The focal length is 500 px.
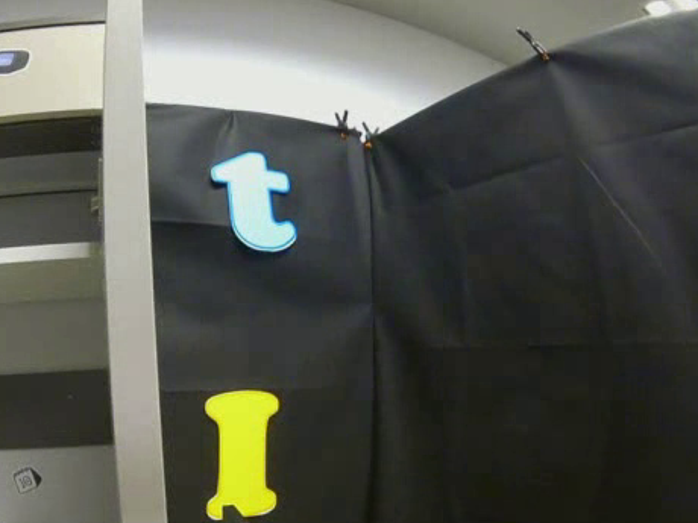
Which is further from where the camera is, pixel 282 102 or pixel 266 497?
pixel 282 102

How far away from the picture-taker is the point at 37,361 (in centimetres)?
54.8

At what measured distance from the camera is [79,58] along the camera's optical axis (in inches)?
16.34

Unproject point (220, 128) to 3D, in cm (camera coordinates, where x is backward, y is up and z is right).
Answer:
(-125.3, 42.1, -31.4)

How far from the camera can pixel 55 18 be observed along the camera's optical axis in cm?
42.4

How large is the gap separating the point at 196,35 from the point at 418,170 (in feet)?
2.873

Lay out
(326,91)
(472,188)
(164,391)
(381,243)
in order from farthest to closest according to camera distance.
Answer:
1. (326,91)
2. (381,243)
3. (472,188)
4. (164,391)

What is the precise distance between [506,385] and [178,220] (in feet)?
2.646

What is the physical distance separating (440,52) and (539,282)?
1686mm

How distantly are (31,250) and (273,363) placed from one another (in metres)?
0.797

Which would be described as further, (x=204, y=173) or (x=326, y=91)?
(x=326, y=91)

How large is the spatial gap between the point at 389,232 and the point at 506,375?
556 millimetres

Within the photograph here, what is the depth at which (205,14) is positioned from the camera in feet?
4.917

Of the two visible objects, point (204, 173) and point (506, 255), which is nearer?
point (506, 255)

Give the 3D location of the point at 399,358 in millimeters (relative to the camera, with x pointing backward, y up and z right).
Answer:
(-1176, -261, 131)

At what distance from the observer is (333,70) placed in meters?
1.683

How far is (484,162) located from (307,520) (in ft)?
3.389

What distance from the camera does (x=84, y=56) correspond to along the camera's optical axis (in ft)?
1.372

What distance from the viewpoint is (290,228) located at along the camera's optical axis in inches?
48.20

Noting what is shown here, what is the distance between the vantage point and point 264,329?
43.41 inches

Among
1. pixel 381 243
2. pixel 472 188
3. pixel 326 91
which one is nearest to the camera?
pixel 472 188

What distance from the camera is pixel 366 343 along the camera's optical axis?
124.6cm

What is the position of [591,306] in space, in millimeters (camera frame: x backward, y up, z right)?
(-788, -57, 436)
